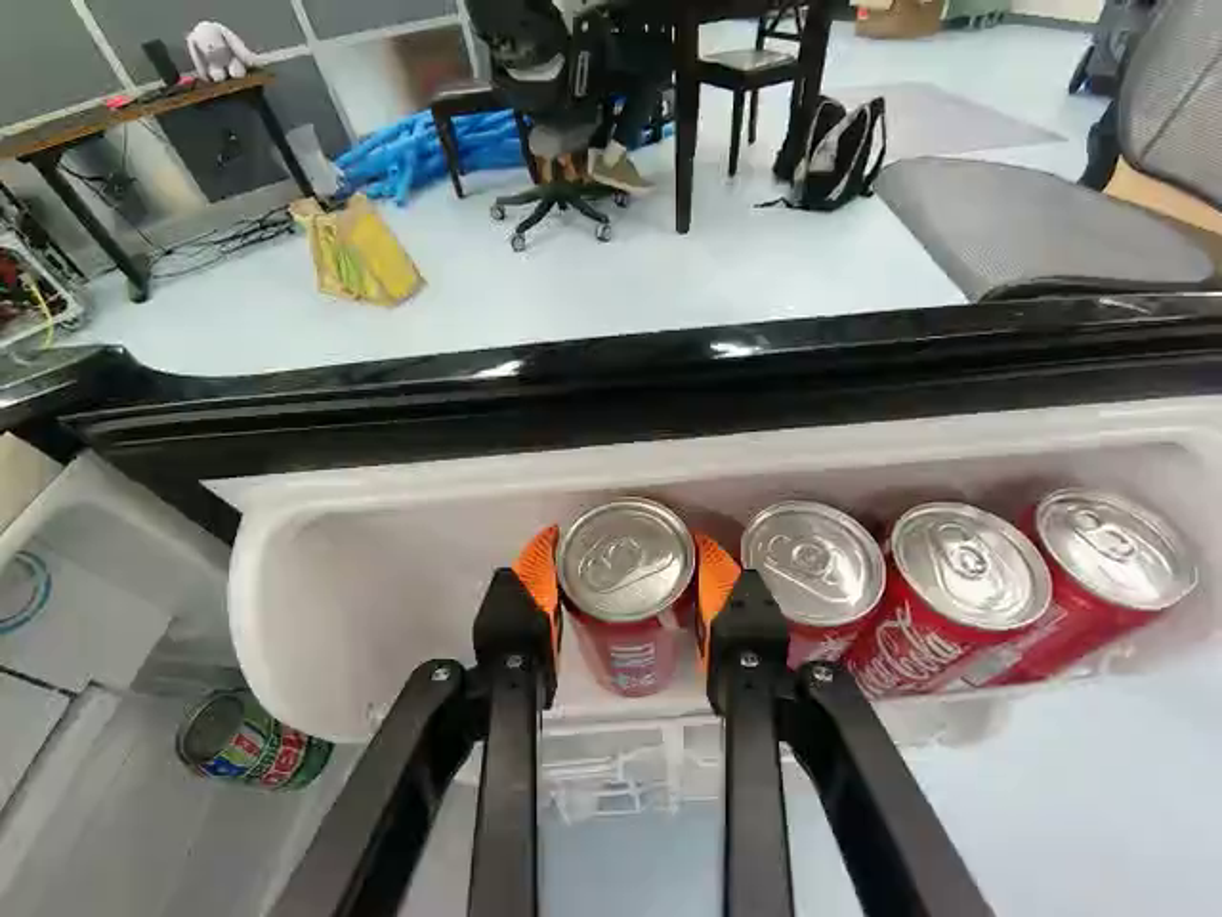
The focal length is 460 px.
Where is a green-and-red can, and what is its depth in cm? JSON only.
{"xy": [256, 742], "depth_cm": 35.2}
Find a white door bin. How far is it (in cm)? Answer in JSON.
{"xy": [363, 610], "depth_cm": 19.5}
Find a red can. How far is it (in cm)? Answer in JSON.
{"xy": [627, 598], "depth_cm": 16.4}
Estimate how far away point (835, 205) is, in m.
2.090
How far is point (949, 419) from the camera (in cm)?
17.2
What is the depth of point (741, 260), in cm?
184.2
